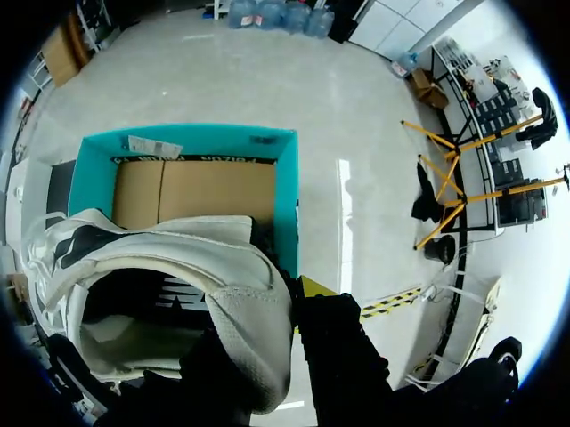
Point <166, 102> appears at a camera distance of 108.1 cm.
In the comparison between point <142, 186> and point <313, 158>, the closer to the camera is point <142, 186>.
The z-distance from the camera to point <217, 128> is 23.8 cm.
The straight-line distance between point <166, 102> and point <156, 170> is 124.2 cm.
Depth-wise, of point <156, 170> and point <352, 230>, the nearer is point <156, 170>.
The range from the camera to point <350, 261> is 127.2 cm.
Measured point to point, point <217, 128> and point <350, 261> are 127.1 cm apart.
